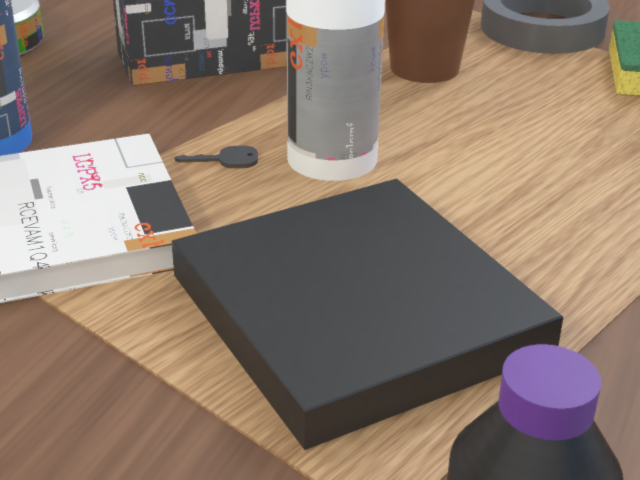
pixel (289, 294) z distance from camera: 0.534 meters
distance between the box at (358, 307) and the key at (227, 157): 0.208 meters
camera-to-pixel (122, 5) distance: 0.770 meters
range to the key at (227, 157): 0.697 meters
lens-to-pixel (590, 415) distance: 0.321 meters
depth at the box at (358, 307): 0.526 meters
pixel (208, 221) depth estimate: 0.637 meters
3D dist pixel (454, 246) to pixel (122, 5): 0.342 meters
